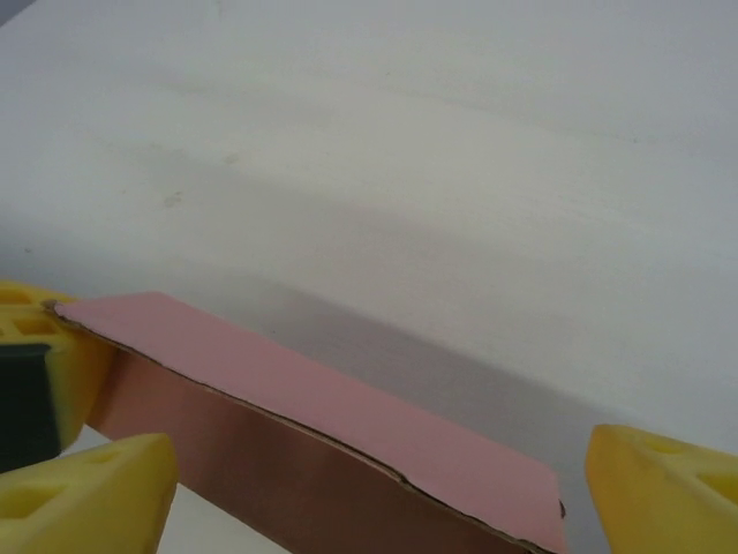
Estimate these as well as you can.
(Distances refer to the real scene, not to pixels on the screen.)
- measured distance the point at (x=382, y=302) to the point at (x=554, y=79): 22.3 cm.
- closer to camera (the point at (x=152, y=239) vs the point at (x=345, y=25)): The point at (x=152, y=239).
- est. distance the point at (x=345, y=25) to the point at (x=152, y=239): 25.6 cm.
